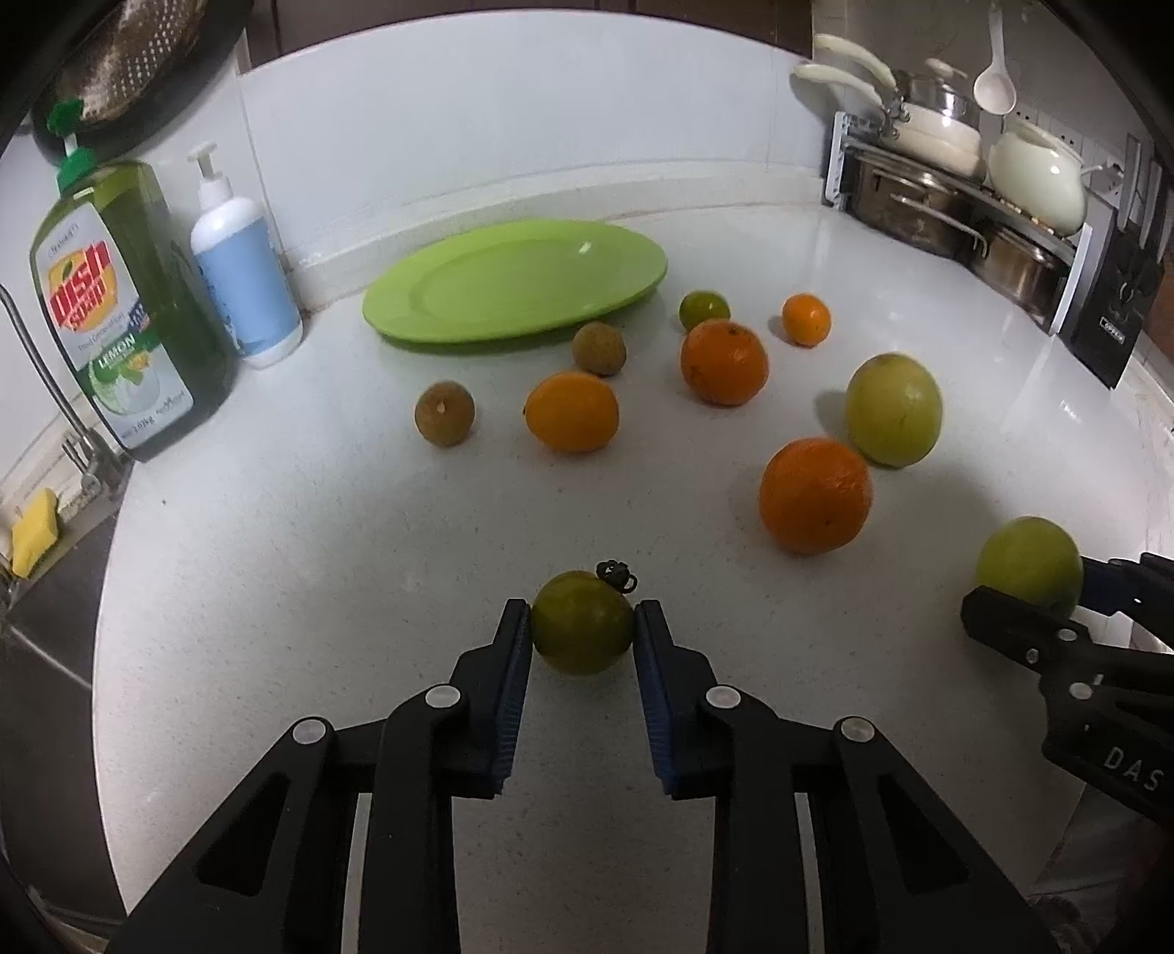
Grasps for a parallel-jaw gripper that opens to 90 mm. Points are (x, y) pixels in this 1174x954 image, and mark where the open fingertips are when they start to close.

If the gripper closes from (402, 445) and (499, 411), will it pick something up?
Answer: Yes

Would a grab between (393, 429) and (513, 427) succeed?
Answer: Yes

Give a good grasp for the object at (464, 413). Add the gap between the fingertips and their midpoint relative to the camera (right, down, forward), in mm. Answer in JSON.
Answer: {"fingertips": [[381, 449], [521, 407]], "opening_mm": 68, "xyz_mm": [-59, -32, 197]}

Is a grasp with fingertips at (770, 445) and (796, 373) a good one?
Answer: No

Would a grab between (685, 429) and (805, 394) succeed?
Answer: No

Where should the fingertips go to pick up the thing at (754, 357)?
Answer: [[658, 393], [773, 368]]

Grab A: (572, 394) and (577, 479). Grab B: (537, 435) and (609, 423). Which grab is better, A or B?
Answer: A

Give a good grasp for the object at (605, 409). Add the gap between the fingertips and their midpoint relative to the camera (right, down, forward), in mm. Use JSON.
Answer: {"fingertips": [[511, 437], [635, 422]], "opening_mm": 53, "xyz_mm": [-3, -29, 189]}

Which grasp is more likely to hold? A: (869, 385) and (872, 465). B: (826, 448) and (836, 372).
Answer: A

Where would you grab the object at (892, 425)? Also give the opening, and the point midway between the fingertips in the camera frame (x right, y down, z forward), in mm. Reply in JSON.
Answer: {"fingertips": [[836, 370], [948, 489]], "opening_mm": 84, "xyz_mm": [142, -34, 169]}

